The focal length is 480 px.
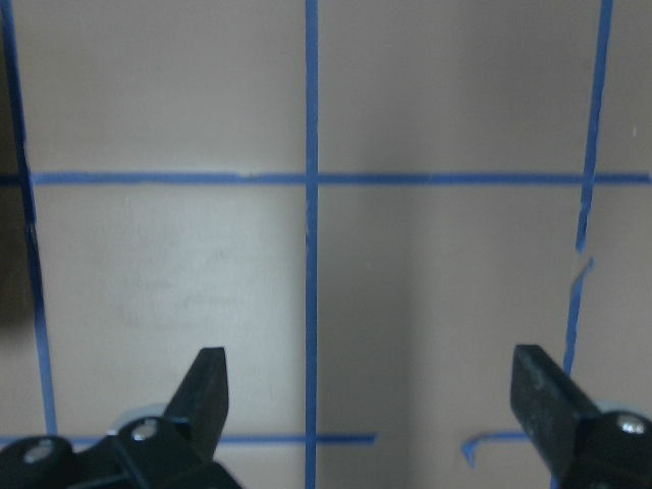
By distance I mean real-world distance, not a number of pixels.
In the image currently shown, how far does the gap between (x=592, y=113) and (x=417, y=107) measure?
15.0 centimetres

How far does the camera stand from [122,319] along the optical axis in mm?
424

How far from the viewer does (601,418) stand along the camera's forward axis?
0.105 meters

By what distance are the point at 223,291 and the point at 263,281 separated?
0.119 ft

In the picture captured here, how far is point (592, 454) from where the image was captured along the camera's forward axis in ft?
0.297

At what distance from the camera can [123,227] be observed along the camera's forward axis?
16.07 inches

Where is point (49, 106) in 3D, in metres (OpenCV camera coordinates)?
(-0.232, -0.111, 0.387)

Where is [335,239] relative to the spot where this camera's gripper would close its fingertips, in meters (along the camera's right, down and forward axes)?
(-0.010, -0.041, 0.257)

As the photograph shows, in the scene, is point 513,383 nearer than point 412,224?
Yes

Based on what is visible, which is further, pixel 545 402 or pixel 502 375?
pixel 502 375

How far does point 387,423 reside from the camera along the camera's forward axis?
0.450 meters

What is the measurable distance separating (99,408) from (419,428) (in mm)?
298

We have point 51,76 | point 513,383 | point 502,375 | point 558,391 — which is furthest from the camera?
point 502,375

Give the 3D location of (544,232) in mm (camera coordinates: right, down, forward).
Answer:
(186, -9, 421)

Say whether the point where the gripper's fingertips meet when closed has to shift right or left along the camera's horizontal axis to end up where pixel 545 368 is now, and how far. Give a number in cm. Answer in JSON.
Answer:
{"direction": "right", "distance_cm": 4.5}

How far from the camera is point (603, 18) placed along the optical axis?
15.28 inches

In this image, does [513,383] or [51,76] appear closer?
[513,383]

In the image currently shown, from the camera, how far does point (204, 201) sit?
1.333 feet

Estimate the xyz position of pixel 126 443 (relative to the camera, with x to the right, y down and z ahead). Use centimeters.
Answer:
(-4.1, 4.0, 9.4)

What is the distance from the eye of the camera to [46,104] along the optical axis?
387 millimetres

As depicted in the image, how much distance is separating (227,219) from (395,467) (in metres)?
0.285

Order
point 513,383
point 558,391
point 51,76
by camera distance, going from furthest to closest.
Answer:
point 51,76, point 513,383, point 558,391

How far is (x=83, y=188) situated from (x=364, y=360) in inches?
11.27

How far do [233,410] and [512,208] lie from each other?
312 mm

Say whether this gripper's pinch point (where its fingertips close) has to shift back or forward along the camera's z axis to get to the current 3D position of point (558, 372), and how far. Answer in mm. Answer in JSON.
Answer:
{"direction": "back", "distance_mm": 35}

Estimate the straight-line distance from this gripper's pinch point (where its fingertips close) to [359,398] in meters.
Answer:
0.305

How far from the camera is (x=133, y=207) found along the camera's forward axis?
405 mm
